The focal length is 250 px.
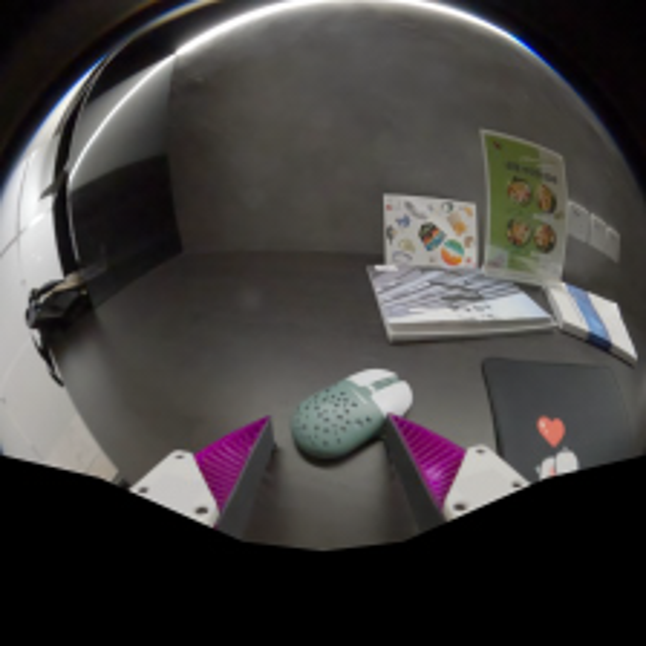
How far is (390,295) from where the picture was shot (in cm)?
36.9

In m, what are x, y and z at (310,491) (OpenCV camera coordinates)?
(-0.010, 0.121, 0.151)

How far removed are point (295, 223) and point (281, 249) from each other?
0.085 meters

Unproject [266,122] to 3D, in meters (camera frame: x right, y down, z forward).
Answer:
(-0.143, -0.502, 0.471)

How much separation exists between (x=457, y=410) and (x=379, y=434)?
0.262 feet

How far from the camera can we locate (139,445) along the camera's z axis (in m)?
0.171

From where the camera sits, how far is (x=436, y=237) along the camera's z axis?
463mm

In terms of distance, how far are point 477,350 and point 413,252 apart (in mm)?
275

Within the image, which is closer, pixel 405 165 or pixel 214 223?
pixel 405 165

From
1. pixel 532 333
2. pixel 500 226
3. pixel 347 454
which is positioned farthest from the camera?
pixel 500 226

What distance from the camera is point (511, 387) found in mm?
203

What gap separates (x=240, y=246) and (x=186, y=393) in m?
0.548

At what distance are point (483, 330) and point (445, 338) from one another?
5.8 centimetres

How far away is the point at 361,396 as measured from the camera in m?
0.177

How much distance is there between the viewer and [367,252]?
0.579m

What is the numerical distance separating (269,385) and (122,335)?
32.1cm

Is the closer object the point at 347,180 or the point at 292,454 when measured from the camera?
the point at 292,454

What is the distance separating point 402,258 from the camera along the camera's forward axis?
1.593 feet

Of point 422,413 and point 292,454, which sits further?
point 422,413

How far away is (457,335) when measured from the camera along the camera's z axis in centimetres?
29.0

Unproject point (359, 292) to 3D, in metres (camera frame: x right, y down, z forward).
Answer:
(0.059, -0.049, 0.414)

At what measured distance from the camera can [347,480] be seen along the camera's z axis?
0.518ft

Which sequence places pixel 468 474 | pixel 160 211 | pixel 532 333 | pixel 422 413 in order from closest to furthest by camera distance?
pixel 468 474, pixel 422 413, pixel 532 333, pixel 160 211
